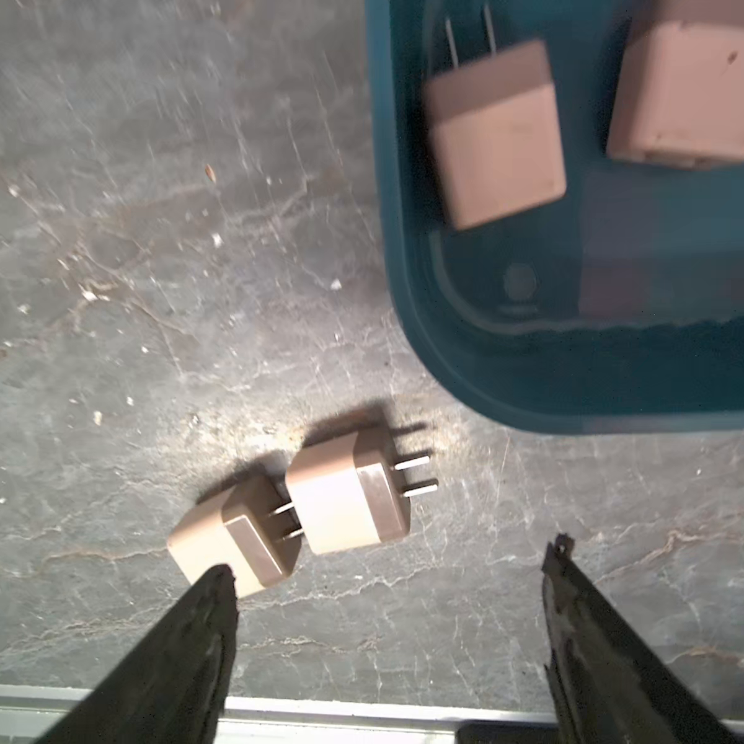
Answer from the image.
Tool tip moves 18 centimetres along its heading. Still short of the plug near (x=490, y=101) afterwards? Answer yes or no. no
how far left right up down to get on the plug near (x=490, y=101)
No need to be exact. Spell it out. right: three centimetres and up: ten centimetres
